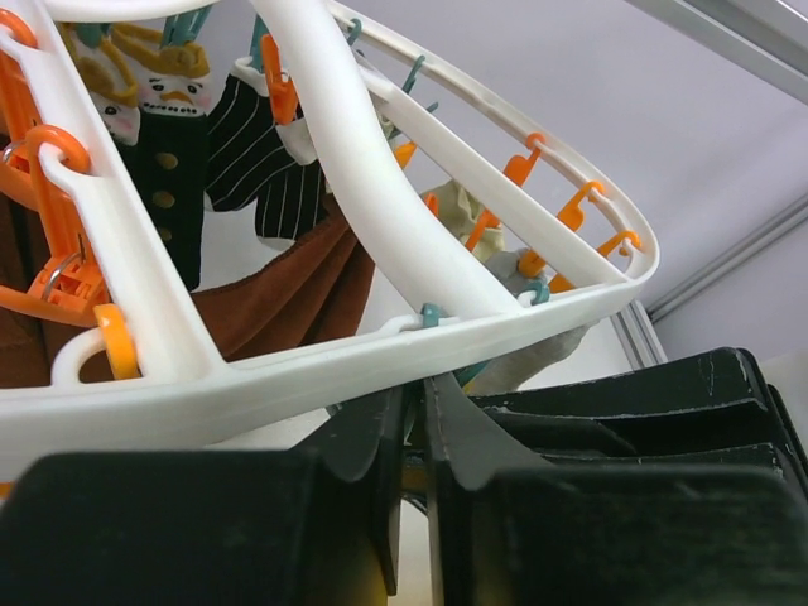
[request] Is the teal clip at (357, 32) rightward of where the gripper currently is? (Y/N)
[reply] N
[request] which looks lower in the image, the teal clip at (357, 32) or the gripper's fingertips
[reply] the gripper's fingertips
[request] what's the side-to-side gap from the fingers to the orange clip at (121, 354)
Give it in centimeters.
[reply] left by 5.4
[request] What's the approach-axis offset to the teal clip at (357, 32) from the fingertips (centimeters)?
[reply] 20.7
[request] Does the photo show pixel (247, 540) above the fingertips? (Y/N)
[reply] N
